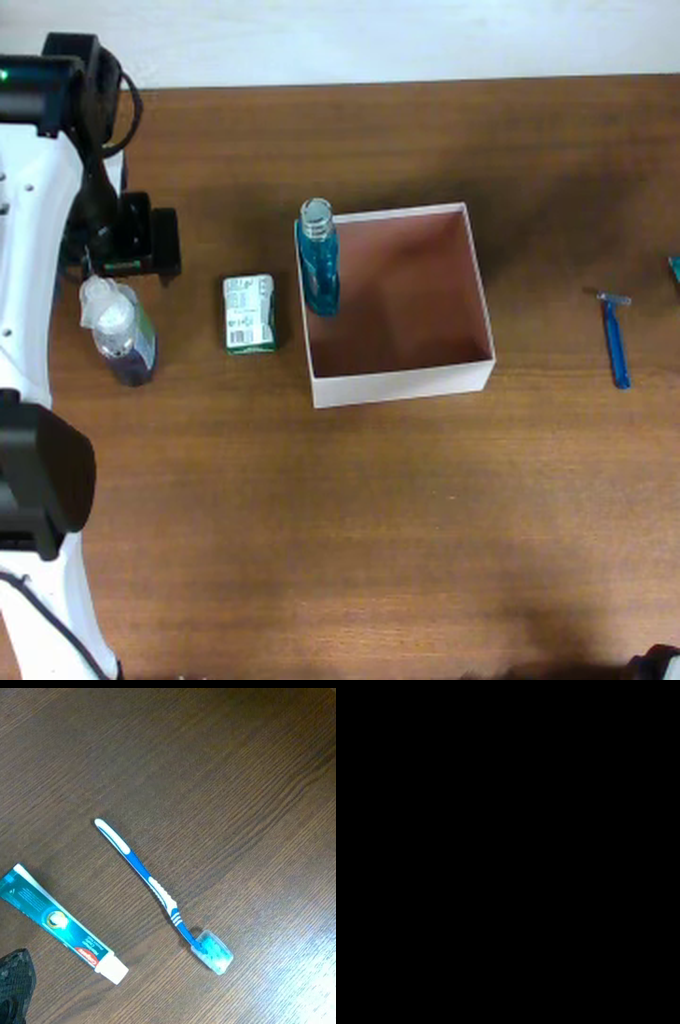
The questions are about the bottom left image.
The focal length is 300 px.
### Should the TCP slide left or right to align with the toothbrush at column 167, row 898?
left

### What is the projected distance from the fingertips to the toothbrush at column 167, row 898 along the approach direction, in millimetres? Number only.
170

